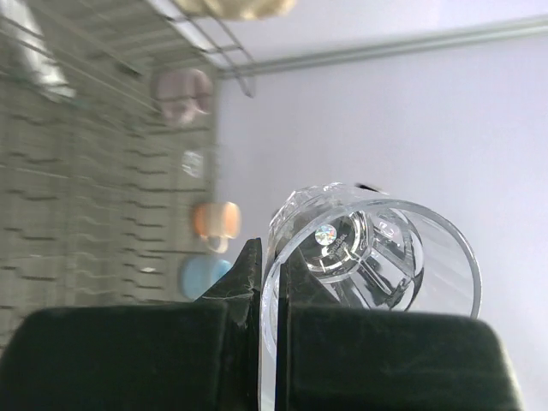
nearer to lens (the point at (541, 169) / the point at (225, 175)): point at (541, 169)
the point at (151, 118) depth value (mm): 686
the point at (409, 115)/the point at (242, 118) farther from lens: point at (242, 118)
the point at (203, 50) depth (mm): 881
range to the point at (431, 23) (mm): 803
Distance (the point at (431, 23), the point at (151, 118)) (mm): 696
